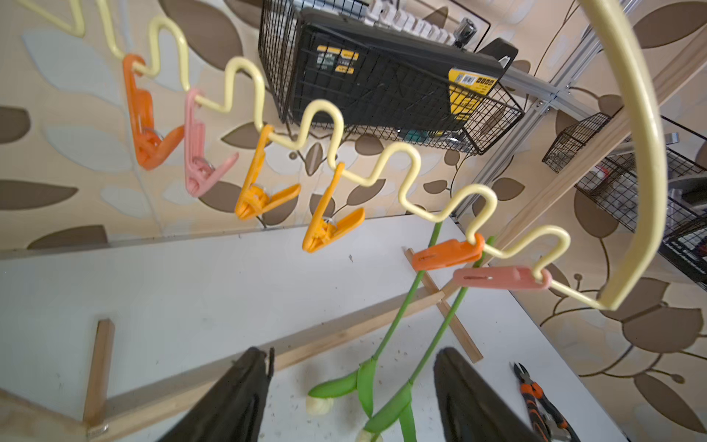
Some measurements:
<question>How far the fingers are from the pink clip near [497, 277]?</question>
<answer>My estimate: 0.139 m.</answer>
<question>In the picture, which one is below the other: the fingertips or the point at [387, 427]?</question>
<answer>In the picture, the point at [387, 427] is below the fingertips.</answer>
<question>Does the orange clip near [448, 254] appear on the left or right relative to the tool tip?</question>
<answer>I'd say right.</answer>
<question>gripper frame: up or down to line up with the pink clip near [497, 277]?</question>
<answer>The gripper should go down.</answer>
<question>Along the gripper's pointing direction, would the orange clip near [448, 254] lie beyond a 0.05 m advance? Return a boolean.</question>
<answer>true</answer>
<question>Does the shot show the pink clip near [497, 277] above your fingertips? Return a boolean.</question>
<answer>True.</answer>
